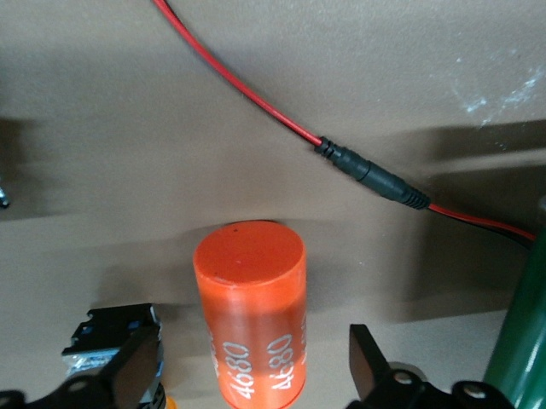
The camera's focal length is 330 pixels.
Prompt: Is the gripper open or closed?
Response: It's open.

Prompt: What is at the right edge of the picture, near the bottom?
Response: A shiny green rounded object, partly in view.

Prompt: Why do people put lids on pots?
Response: A lid keeps heat and steam in, so food cooks faster.

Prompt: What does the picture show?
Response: An orange cylinder with white numbers on it sits between dark gripper jaws on a grayish-beige surface, with a red and black cable behind it and part of a green object at the right.

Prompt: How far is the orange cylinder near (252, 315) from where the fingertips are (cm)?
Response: Approximately 4.7 cm.

